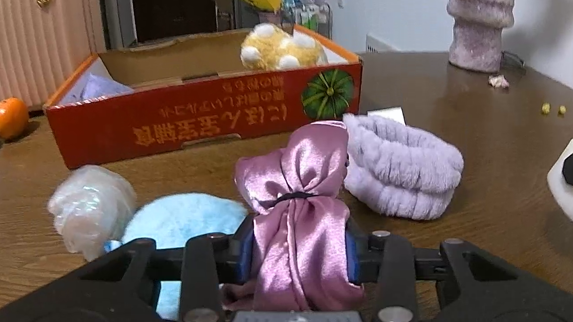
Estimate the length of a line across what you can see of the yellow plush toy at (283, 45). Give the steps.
Actual span ≈ 8.6 cm
Endpoints: (240, 50), (319, 42)
Span in the image = sqrt((319 - 240)^2 + (50 - 42)^2) = 79 px
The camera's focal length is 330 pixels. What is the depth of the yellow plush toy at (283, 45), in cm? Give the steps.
Distance = focal length * actual span / span in the image = 330 * 8.6 / 79 = 35.9 cm
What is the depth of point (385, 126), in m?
0.252
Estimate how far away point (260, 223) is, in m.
0.124
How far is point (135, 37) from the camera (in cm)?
411.9
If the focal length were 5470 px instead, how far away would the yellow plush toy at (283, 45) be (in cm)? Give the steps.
Distance = focal length * actual span / span in the image = 5470 * 8.6 / 79 = 595.5 cm
